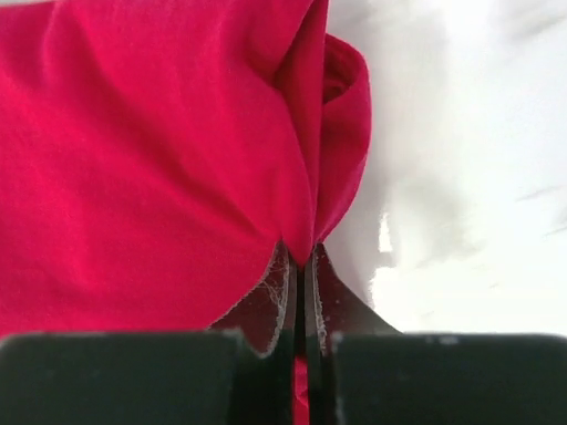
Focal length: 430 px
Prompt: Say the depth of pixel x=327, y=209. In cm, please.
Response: 14.8 centimeters

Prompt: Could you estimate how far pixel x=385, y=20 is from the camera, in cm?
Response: 14.9 centimeters

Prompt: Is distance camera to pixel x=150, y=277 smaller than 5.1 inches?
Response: No

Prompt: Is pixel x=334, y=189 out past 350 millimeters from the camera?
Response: No

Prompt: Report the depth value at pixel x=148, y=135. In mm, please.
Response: 156 millimeters

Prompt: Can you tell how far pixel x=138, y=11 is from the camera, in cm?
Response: 14.3 centimeters

